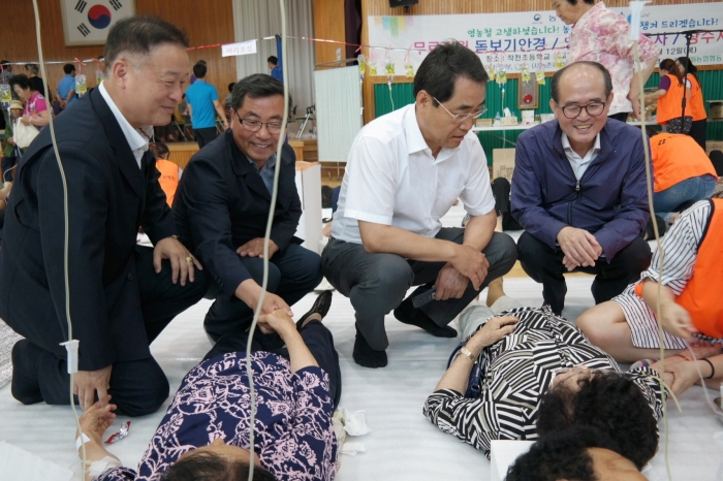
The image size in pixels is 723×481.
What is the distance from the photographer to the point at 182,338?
2436 mm

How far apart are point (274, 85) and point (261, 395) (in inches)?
42.4

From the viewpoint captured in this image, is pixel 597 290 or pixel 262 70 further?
pixel 262 70

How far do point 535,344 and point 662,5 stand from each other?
23.5ft

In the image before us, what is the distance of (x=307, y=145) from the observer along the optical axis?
8352 millimetres

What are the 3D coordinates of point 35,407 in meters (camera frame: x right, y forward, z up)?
(-1.03, 1.91, -0.53)

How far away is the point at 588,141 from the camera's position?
2244 millimetres

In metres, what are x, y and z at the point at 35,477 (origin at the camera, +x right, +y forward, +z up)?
(-0.78, 1.45, -0.57)

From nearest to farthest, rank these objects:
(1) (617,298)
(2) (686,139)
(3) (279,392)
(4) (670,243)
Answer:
(3) (279,392) → (4) (670,243) → (1) (617,298) → (2) (686,139)

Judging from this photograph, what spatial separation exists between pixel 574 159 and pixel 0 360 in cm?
231

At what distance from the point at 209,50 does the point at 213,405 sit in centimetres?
993

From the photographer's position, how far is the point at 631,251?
221 cm

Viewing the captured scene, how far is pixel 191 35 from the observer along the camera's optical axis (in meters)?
10.3

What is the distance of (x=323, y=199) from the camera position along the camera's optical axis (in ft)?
15.5

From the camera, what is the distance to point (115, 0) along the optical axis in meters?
9.89

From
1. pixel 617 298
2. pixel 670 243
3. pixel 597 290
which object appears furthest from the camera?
pixel 597 290

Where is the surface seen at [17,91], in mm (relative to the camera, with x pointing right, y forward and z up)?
(-3337, 5828, 1446)

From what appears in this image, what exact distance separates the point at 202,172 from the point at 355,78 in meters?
4.77

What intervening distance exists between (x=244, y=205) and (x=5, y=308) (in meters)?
0.80

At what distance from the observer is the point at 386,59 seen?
736cm

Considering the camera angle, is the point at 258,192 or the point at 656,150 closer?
the point at 258,192

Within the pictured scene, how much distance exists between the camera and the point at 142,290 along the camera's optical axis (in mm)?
2002

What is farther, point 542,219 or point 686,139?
point 686,139
